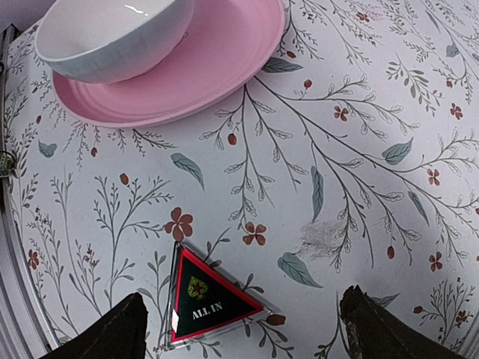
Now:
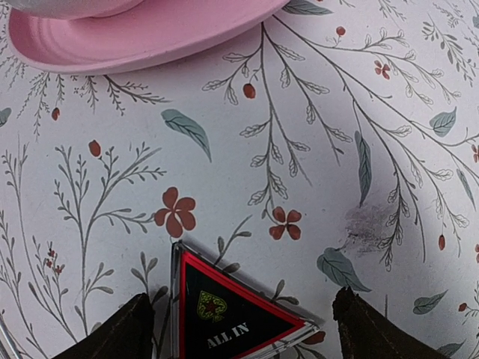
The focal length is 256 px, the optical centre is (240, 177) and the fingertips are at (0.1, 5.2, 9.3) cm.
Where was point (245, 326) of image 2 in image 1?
[219, 304]
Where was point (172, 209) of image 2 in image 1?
[177, 222]
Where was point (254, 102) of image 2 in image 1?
[235, 147]
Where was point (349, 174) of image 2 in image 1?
[304, 199]
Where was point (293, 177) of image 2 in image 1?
[260, 201]
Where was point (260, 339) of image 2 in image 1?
[231, 316]
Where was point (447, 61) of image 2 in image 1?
[409, 96]
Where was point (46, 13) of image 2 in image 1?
[85, 80]
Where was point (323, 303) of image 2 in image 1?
[283, 293]
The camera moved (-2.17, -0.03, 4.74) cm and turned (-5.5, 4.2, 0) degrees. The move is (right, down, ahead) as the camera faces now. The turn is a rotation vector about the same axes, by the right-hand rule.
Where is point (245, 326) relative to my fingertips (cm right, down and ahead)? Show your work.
In image 1: (219, 304)
Lens distortion: large, but it mostly cancels out here
Without the rotation = (219, 304) rotated by (5.5, -4.2, 0) degrees = (201, 276)
Parallax in y = 276 - 326 = -50 px
Pixels from centre = 276 - 177 = 99 px
Depth = (focal length × move down - pixels from centre × move ahead) / parallax = (256 × (-0.03) - 99 × 4.74) / (-50) = (-7.68 - 469.26) / (-50) = -476.94 / (-50) = 9.5 cm
Right of the camera ≈ 0.2 cm
Down from the camera ≈ 6.3 cm
Offset = (right, down, depth) - fingertips = (0.2, 6.3, 9.5) - (0.1, 5.2, 9.3) = (0.1, 1.1, 0.2) cm
Is that point where the fingertips would close? maybe
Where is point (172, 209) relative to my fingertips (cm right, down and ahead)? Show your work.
In image 1: (177, 222)
Lens distortion: too large to triangulate
Estimated depth ≈ 10.3 cm
Right of the camera = (x - centre x) × depth / focal length = (172 - 240) × 10.3 / 256 = -2.7 cm
Down from the camera = (y - centre y) × depth / focal length = (209 - 177) × 10.3 / 256 = 1.3 cm
Offset = (right, down, depth) - fingertips = (-2.7, 1.3, 10.3) - (0.1, 5.2, 9.3) = (-2.8, -3.9, 1.0) cm
Is that point where the fingertips would close? no
